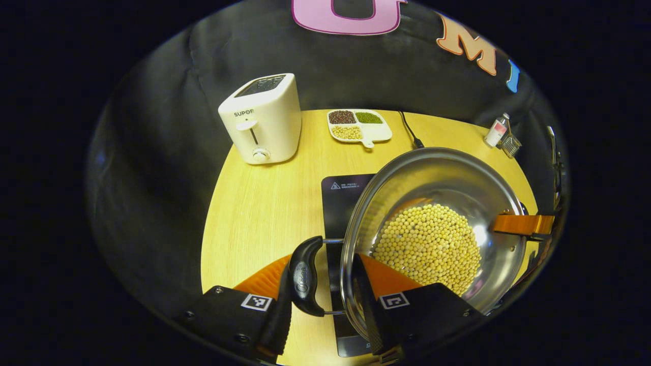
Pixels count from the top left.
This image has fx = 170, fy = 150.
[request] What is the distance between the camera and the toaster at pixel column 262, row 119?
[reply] It's about 0.216 metres away.
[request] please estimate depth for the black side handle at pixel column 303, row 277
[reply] The depth is 0.103 metres.
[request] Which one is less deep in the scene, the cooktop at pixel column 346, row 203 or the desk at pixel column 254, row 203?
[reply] Looks like the cooktop.
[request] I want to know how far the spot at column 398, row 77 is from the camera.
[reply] Depth: 0.318 metres.
